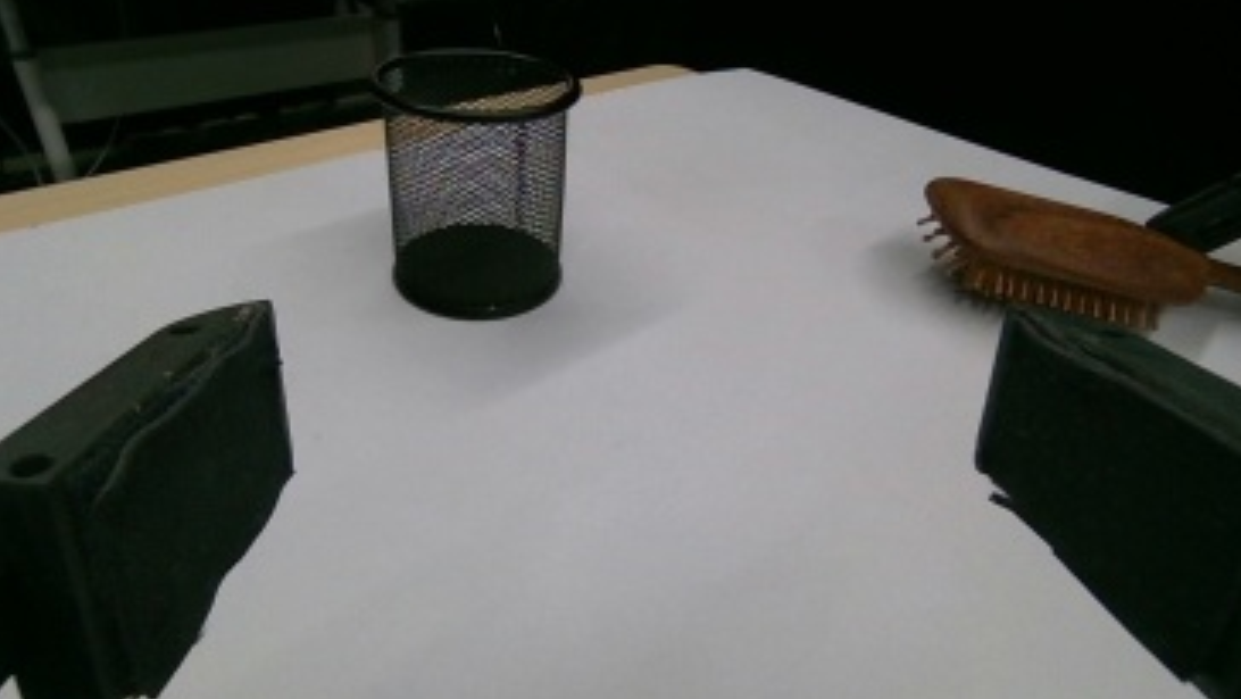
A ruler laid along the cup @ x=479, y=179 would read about 13 cm.
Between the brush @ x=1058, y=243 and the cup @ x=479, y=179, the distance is 28 cm.
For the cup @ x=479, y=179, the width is 8 cm.
